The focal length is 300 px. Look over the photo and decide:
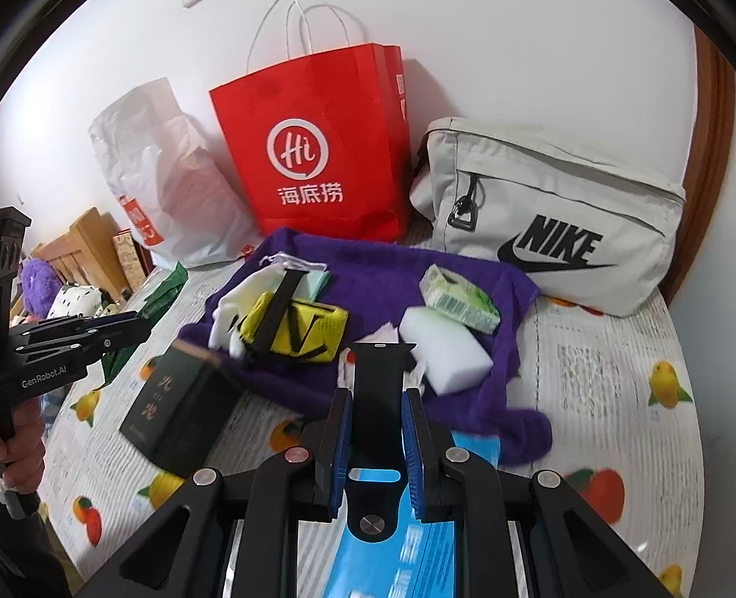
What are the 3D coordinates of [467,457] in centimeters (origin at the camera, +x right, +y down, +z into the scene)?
(2.8, 4.4, 7.3)

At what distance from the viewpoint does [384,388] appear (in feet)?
0.407

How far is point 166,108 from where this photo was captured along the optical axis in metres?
0.287

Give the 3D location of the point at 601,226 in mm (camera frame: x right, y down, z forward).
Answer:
(243, -82, 240)

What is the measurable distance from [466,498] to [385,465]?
5.5cm

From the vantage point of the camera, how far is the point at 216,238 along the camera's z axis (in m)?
0.425

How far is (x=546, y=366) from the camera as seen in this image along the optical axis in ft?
0.836

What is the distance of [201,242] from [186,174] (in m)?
0.111

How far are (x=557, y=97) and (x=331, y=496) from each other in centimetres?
48.5

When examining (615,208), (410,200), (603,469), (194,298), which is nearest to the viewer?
(603,469)

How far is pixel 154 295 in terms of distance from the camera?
18.2cm

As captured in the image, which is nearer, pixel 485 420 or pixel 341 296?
pixel 485 420

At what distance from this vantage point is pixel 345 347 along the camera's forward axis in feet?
0.993

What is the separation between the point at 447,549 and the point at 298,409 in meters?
0.175

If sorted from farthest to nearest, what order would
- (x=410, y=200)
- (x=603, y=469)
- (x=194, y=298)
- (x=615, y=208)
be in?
(x=194, y=298) > (x=410, y=200) > (x=615, y=208) > (x=603, y=469)

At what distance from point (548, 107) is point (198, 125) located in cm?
58.6

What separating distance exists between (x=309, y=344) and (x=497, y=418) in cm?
18.0

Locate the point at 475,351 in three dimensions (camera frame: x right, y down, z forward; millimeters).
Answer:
(91, 43, 241)

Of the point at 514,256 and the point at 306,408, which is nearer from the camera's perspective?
the point at 306,408

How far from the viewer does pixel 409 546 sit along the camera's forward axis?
0.414 feet

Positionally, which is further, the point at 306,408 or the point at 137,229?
the point at 137,229

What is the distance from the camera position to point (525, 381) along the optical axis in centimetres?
24.8

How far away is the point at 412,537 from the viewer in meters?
0.130
